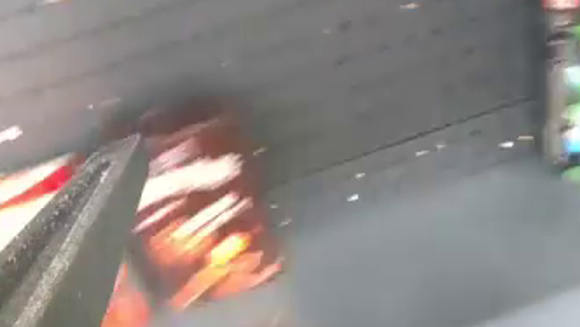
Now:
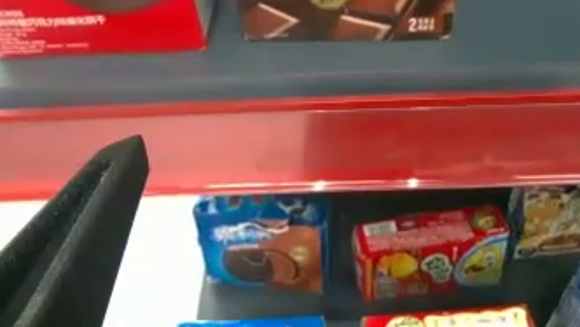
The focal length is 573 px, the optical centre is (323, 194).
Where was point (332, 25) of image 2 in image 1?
out of view
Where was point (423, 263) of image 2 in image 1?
out of view
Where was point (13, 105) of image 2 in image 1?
out of view
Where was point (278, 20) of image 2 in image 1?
out of view
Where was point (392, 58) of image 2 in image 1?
out of view
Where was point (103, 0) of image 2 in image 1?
out of view
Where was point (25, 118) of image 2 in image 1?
out of view
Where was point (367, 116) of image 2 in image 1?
out of view
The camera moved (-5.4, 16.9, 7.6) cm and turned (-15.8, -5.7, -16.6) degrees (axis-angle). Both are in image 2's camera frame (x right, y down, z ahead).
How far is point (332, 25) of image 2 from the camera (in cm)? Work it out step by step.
Same point in image 1: out of view, so can't triangulate
Depth by eye ≈ 23.3 cm
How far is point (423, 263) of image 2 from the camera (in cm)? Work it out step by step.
Same point in image 1: out of view, so can't triangulate
Depth by eye ≈ 56.3 cm
